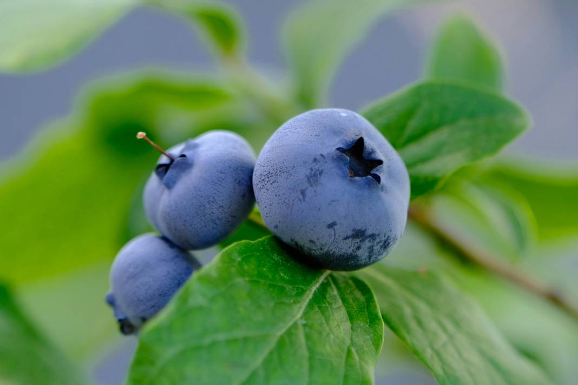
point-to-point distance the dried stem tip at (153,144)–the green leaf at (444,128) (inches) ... 1.3
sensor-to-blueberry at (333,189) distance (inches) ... 3.5
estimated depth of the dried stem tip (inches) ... 3.8
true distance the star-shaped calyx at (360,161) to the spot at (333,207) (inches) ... 0.2
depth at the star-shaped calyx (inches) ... 3.6
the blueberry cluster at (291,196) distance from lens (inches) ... 3.5
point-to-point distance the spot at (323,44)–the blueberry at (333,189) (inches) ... 2.6
